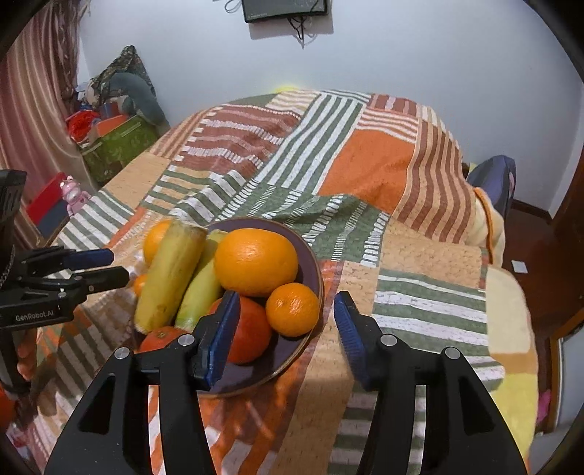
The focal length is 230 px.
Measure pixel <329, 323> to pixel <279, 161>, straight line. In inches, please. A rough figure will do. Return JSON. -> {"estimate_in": 11}
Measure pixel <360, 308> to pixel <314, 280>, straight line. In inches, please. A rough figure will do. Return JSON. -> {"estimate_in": 2}
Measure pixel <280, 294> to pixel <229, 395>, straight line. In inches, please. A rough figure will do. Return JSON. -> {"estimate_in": 3}
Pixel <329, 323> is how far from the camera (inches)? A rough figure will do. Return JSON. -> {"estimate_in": 7}
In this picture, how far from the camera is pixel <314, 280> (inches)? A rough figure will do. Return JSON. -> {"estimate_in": 7}
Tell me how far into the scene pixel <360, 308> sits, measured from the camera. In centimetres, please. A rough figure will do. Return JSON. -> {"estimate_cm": 18}
